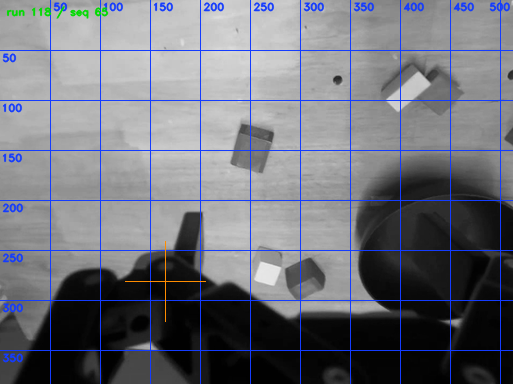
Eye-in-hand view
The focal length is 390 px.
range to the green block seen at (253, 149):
16.3 inches
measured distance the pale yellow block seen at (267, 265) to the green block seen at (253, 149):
6.3 inches
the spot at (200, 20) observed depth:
15.1 inches
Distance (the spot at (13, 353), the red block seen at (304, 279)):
34.1 inches
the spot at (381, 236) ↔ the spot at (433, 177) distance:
3.6 inches
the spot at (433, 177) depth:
17.3 inches
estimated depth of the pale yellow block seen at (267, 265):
19.4 inches
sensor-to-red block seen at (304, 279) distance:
19.5 inches
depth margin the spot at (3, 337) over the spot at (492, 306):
35.2 inches
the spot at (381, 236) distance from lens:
18.7 inches
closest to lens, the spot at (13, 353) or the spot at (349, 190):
the spot at (349, 190)
